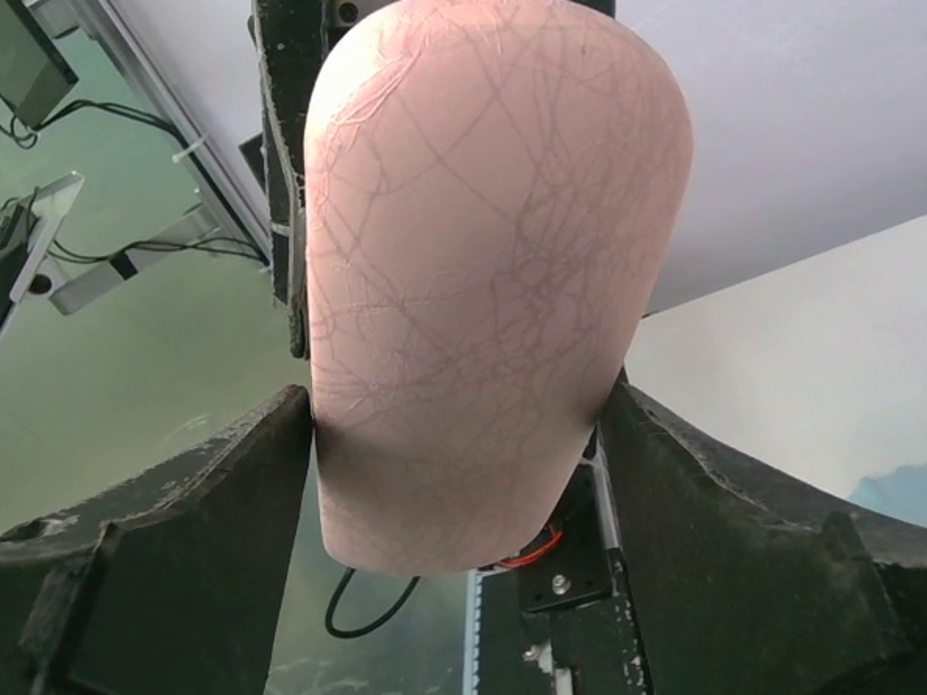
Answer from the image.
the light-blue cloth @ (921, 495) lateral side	right
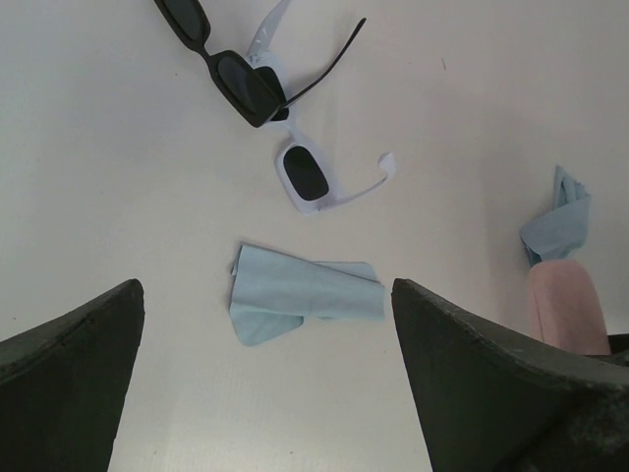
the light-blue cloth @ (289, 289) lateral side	right
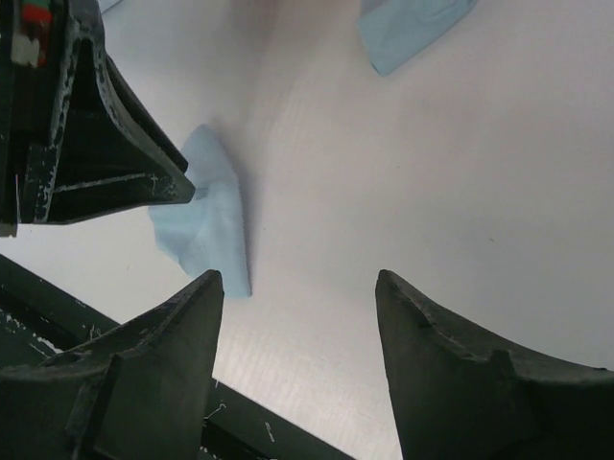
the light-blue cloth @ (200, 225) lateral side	left
